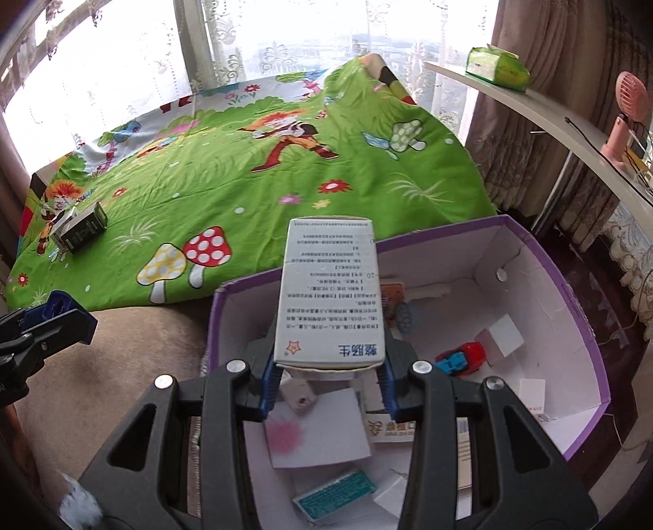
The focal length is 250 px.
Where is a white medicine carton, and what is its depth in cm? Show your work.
Position in the image: (330, 294)
Endpoints: (280, 292), (380, 294)
Apparent span = √((380 − 280)² + (294 − 292)²) = 100 px
True span ≈ 3.9 cm
Distance from the camera = focal length × true span ÷ apparent span = 250 × 3.9 ÷ 100 = 9.8 cm
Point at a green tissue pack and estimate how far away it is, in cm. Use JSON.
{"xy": [495, 67], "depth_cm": 31.9}
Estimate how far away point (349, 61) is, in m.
0.447
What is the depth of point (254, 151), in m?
0.345
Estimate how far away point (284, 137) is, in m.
0.373
